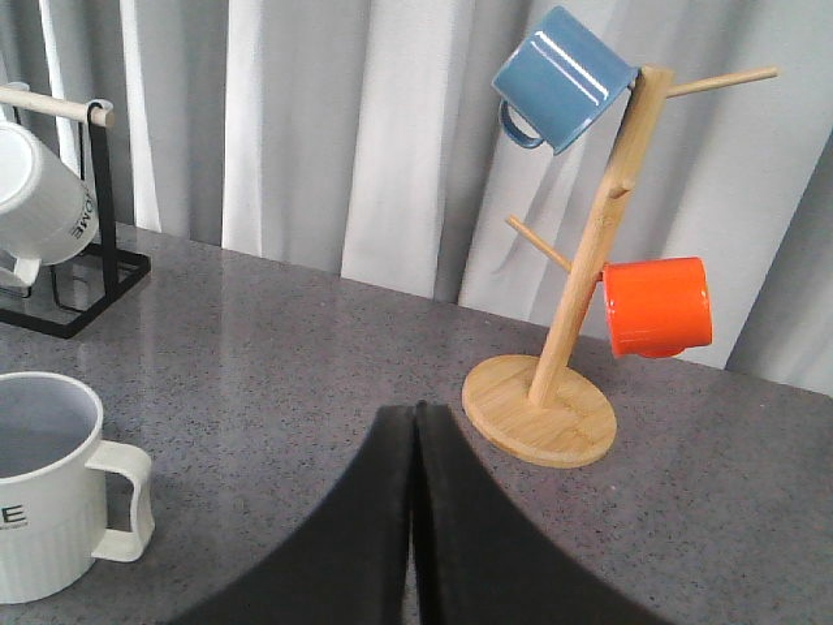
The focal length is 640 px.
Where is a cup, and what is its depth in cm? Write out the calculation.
Location: (562, 77)
Endpoints: (511, 139), (596, 38)
Span in the image = sqrt((596 - 511)^2 + (139 - 38)^2) = 132 px
Physical span: about 9.0 cm
Depth = focal length * physical span / span in the image = 640 * 9.0 / 132 = 43.6 cm
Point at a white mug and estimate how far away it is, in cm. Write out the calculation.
Location: (42, 430)
Endpoints: (77, 380), (77, 578)
Span in the image = 578 - 380 = 198 px
Physical span: about 11.0 cm
Depth = focal length * physical span / span in the image = 640 * 11.0 / 198 = 35.6 cm
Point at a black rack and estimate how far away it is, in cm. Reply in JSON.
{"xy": [120, 267], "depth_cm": 62.6}
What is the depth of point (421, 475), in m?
0.093
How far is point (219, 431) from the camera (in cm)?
47.6
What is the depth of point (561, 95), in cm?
40.1
